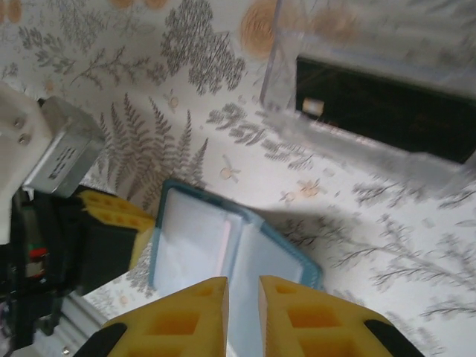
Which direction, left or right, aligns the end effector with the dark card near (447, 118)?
right
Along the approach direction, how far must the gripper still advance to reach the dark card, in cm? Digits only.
5.2
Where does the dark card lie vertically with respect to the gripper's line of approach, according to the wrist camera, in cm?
up: 4.3
